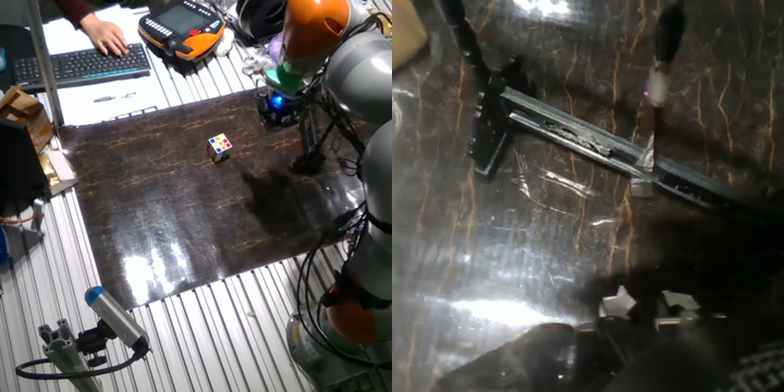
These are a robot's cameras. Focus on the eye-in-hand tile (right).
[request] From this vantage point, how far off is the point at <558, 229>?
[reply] Close to 45.1 cm.
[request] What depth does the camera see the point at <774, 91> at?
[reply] Looks like 47.9 cm.
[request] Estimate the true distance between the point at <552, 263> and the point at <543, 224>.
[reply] Around 3.6 cm, point to point.
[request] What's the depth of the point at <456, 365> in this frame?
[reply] 42.9 cm, roughly.
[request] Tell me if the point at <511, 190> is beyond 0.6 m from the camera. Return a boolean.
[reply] false
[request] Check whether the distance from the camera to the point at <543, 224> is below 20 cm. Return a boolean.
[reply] false
